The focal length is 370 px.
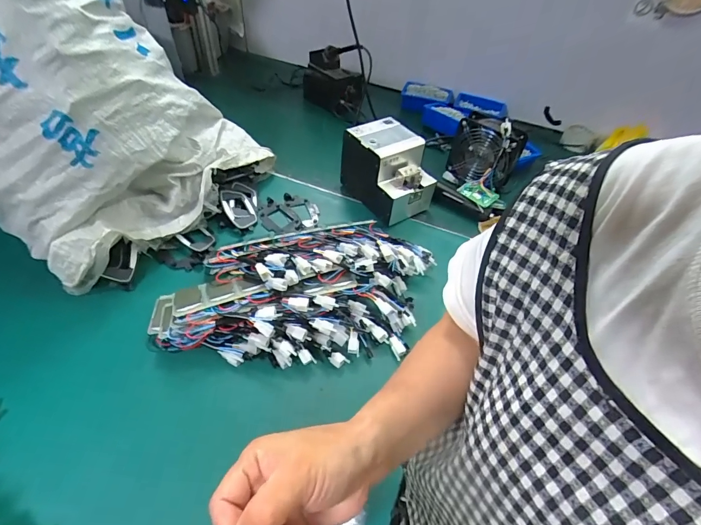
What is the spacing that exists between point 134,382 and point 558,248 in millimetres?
581

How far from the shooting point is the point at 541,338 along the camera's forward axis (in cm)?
24.3

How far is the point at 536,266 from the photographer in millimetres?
257

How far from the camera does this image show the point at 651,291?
0.192m

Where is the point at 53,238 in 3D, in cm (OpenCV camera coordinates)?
(-46.8, -3.7, 58.8)

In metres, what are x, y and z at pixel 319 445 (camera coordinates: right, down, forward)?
(-0.019, 0.114, 0.234)

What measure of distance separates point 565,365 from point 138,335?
1.966 ft

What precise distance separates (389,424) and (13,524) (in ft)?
1.583

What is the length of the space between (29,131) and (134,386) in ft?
1.317

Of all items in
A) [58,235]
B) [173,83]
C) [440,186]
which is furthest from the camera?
[440,186]

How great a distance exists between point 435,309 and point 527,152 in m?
0.568

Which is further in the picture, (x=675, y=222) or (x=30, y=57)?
(x=30, y=57)

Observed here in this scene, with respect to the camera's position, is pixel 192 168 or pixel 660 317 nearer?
pixel 660 317

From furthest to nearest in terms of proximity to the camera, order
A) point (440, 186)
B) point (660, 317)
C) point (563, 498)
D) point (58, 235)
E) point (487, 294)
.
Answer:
point (440, 186)
point (58, 235)
point (487, 294)
point (563, 498)
point (660, 317)

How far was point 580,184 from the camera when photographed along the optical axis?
24.3cm

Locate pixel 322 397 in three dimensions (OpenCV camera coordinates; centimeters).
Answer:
(-4.3, 20.5, 56.7)

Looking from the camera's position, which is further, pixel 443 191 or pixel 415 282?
pixel 443 191

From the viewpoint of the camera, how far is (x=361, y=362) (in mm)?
592

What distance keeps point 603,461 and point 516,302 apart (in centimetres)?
10.4

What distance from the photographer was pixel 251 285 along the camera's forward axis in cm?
60.4

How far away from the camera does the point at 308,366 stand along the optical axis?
57.6 cm

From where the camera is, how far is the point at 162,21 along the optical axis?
1.154 m

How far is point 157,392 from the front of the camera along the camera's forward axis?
21.63 inches
